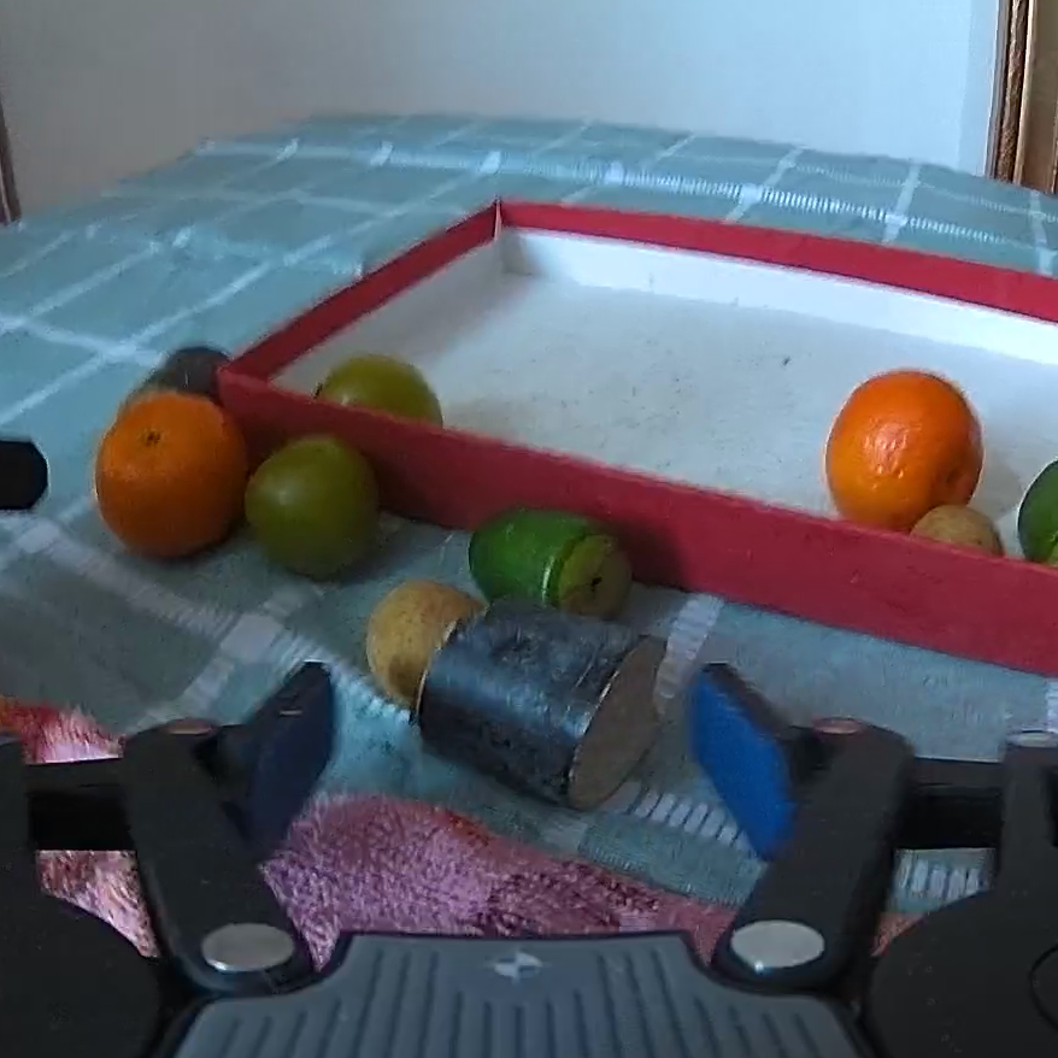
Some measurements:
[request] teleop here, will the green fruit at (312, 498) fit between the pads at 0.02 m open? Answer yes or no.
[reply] no
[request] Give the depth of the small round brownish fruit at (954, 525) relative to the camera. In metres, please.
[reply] 0.184 m
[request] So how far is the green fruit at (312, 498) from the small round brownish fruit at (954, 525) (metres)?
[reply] 0.146 m
